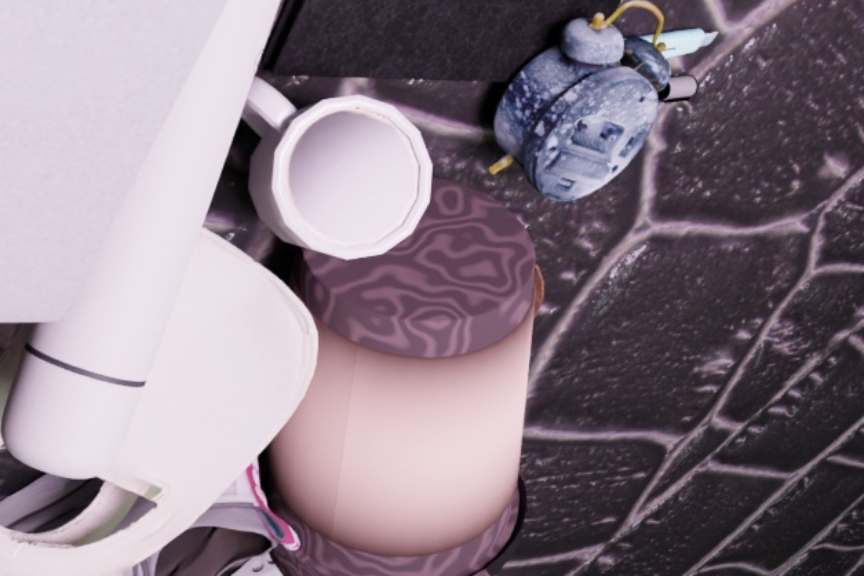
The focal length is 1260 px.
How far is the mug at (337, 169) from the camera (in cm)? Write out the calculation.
Opposite edges: (249, 169), (432, 169)
Actual span ≈ 8.9 cm
Apparent span = 432 - 249 = 183 px
Distance from the camera = focal length · actual span / apparent span = 1260 · 8.9 / 183 = 61.3 cm
